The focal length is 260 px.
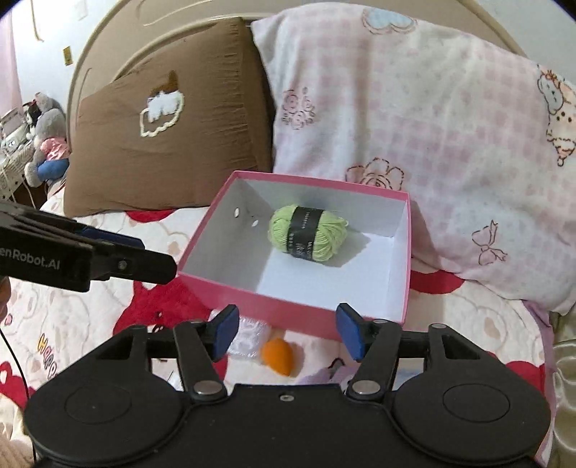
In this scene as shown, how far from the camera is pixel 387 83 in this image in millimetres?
297

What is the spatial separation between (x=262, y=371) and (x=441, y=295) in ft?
0.972

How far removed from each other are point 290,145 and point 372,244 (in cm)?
21.9

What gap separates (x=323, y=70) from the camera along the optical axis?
0.314 meters

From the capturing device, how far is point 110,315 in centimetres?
40.5

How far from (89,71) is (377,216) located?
925 mm

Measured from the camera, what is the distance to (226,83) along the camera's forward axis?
0.384 meters

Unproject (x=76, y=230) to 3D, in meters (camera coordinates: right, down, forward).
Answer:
(-0.148, -0.013, 0.146)

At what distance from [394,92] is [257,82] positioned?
9.49 inches

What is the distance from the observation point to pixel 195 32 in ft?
1.265

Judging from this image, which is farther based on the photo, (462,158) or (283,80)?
(283,80)

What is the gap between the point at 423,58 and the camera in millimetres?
252

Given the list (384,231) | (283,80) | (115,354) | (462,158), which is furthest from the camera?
(384,231)

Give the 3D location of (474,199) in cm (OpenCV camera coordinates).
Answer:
(28.0, -7.4, 32.2)

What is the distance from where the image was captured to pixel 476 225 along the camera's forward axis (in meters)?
0.327

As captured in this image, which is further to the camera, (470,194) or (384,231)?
(384,231)

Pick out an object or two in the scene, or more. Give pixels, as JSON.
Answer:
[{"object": "clear wrapped packet", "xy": [250, 334]}]

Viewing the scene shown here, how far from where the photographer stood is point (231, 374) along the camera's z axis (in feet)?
1.121
